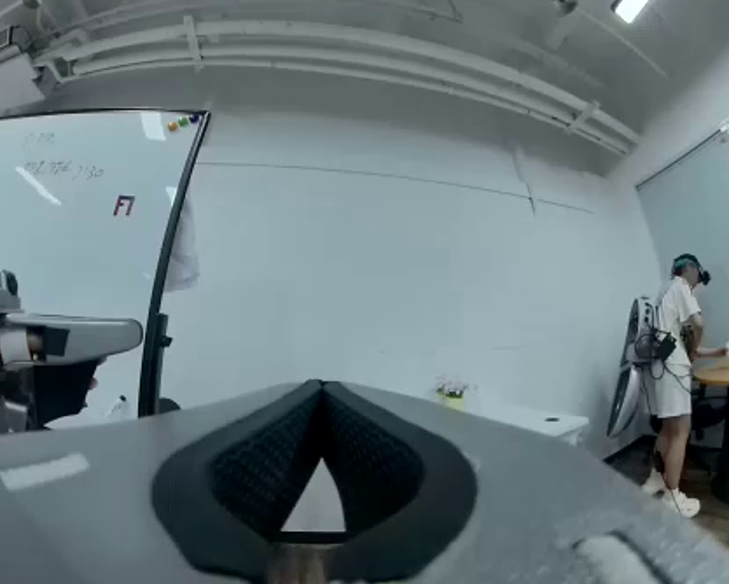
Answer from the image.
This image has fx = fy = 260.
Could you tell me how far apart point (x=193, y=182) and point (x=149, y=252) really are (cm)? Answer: 112.0 centimetres
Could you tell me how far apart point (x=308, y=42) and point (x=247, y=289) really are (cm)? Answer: 143.5 centimetres
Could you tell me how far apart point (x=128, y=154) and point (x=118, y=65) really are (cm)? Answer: 145.9 centimetres
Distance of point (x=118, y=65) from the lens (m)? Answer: 0.852 metres
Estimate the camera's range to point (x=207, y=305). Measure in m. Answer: 1.182 metres
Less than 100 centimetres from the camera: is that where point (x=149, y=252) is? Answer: yes
